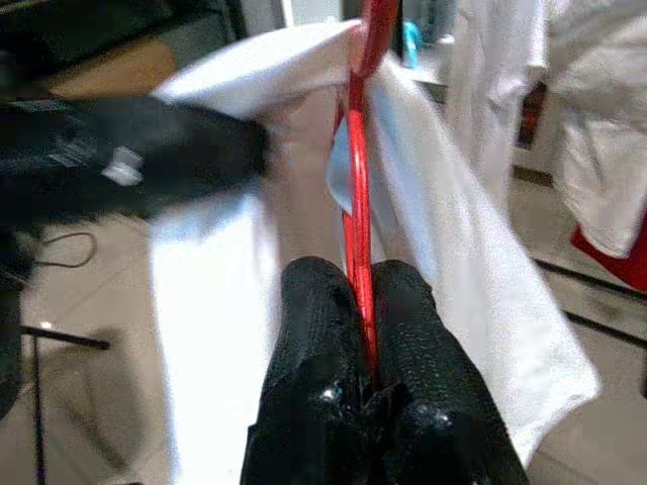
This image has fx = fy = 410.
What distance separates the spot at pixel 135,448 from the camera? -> 862 mm
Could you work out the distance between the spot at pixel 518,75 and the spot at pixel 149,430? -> 983 mm
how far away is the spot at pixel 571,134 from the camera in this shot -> 703 mm
